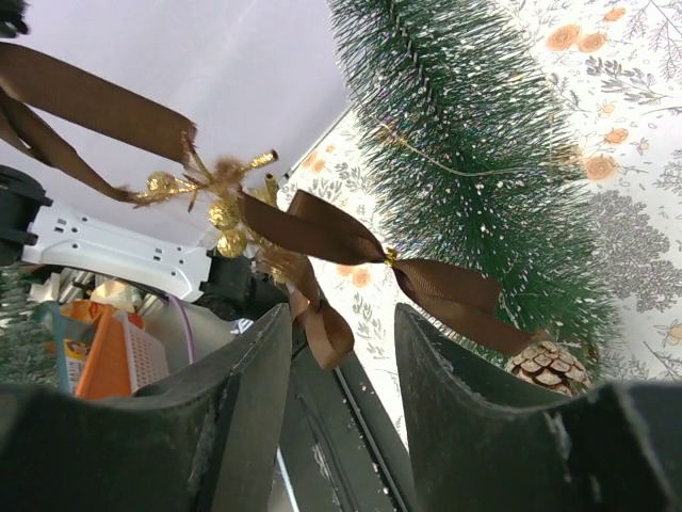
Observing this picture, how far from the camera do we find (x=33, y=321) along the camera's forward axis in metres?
0.680

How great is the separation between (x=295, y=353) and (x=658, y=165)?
48.1cm

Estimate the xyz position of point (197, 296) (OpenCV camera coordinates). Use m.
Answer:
(-0.192, 0.046, 0.542)

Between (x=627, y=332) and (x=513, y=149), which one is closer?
(x=513, y=149)

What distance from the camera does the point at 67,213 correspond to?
472mm

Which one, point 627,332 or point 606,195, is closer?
point 627,332

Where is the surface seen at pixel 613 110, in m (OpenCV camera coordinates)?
(0.291, -0.163, 0.449)

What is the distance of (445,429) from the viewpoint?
75 millimetres

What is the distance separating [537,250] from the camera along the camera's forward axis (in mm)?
213

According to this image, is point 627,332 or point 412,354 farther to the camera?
point 627,332

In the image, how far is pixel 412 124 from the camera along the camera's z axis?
0.596ft

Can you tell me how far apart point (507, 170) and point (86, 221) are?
0.479 m

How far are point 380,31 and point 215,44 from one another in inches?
23.76

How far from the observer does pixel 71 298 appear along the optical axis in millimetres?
1240

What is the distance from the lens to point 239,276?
0.572m

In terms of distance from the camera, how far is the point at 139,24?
613 mm

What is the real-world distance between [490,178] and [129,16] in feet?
2.123

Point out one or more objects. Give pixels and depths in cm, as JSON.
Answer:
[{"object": "brown bow", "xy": [449, 293], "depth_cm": 18.6}, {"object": "tree", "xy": [478, 160], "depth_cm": 18.5}]
